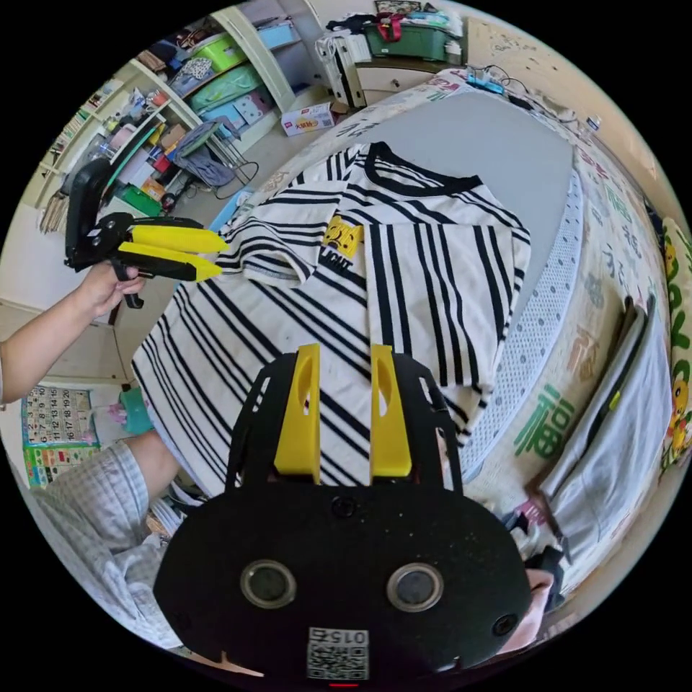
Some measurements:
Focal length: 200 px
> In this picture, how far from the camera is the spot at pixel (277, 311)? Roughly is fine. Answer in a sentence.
I'd say 377 mm.
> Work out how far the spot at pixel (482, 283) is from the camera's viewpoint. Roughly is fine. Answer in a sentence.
I'd estimate 300 mm.
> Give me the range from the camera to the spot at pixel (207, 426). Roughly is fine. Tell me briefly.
Approximately 391 mm.
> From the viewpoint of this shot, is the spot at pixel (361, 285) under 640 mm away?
Yes
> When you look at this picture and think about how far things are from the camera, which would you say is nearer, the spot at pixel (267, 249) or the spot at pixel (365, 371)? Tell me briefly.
Looks like the spot at pixel (365, 371).
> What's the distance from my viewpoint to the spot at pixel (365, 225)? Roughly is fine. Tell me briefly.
Around 351 mm.
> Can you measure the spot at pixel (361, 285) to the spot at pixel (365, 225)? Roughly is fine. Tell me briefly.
Approximately 128 mm.
